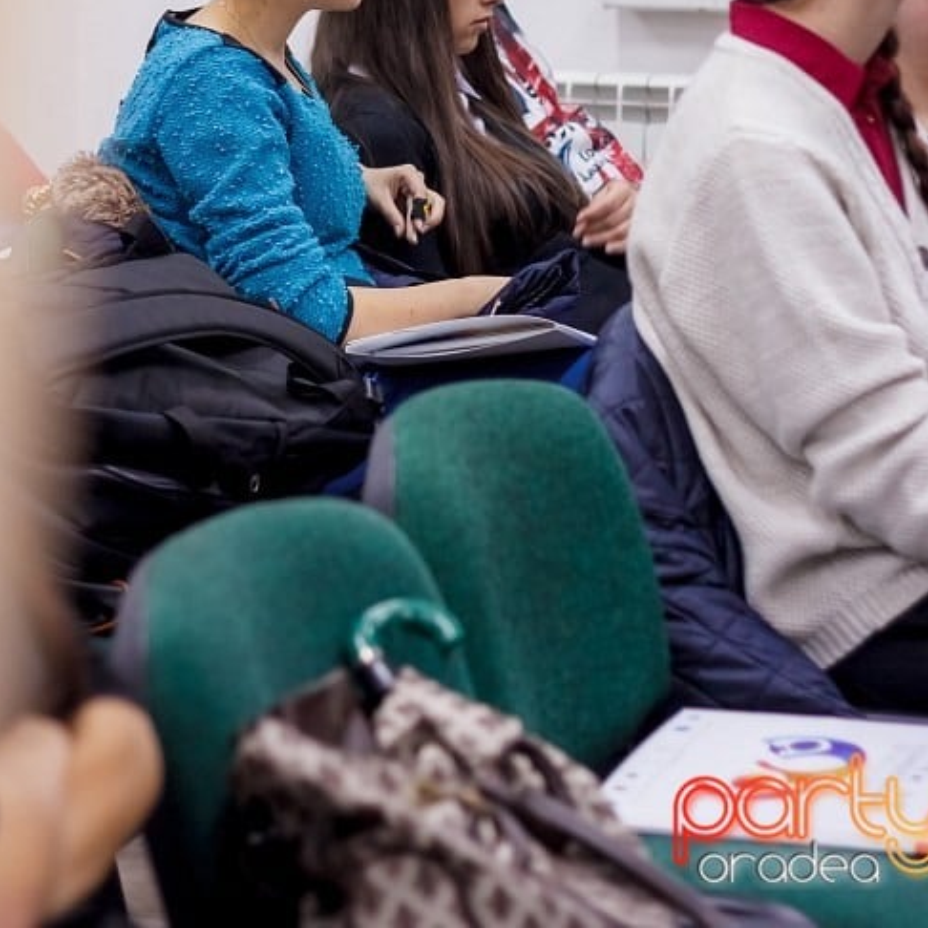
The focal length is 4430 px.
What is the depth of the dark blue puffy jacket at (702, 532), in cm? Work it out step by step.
Opposite edges: (622, 307), (846, 715)
Actual span ~ 43.5 cm
Span in the image = sqrt((846 - 622)**2 + (715 - 307)**2) = 465 px
Distance from the camera = focal length * actual span / span in the image = 4430 * 43.5 / 465 = 414.4 cm
